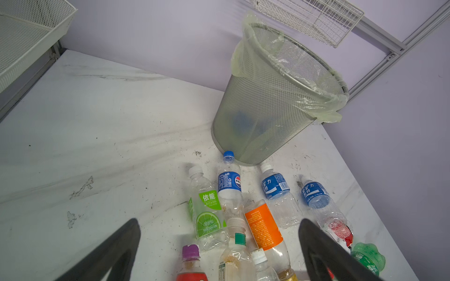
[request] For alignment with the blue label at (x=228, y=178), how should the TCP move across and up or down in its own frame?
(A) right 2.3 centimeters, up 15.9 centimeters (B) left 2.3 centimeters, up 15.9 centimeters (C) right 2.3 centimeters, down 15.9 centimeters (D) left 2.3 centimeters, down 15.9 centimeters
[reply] C
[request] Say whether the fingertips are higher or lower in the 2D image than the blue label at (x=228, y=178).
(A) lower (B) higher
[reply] A
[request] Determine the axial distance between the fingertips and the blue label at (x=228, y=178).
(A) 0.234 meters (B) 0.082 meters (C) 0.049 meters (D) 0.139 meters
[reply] A
